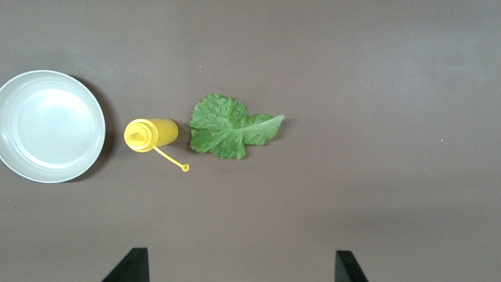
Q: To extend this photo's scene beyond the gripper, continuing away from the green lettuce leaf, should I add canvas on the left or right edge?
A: right
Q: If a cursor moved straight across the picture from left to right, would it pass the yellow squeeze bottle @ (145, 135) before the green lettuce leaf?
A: yes
